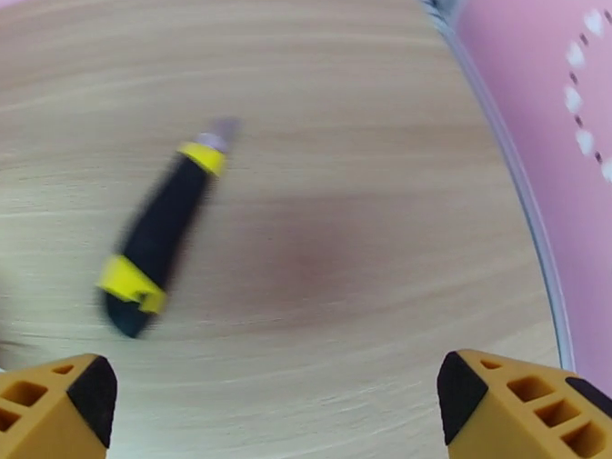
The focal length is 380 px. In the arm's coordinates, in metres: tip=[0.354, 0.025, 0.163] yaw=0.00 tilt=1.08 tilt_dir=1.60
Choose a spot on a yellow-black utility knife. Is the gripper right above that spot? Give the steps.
Yellow-black utility knife: pixel (159, 243)
Going straight down, the gripper lands at: (288, 402)
Gap right in the picture ≈ -0.080 m
Gap up in the picture ≈ 0.097 m
Picture right, in the arm's axes = (cos(yaw), sin(yaw)) = (cos(0.00), sin(0.00)) = (1.000, 0.000)
Picture up, in the arm's axes = (-sin(yaw), cos(yaw)) = (0.000, 1.000)
Move = gap right × picture right + gap up × picture up = -0.080 × (1.000, 0.000) + 0.097 × (0.000, 1.000) = (-0.080, 0.097) m
Goal = tip + move = (0.354, 0.025) + (-0.080, 0.097) = (0.274, 0.122) m
Distance to move = √((-0.080)² + 0.097²) = 0.126 m
Lined up (within 0.02 m)? 0.126 ≥ 0.02, so no
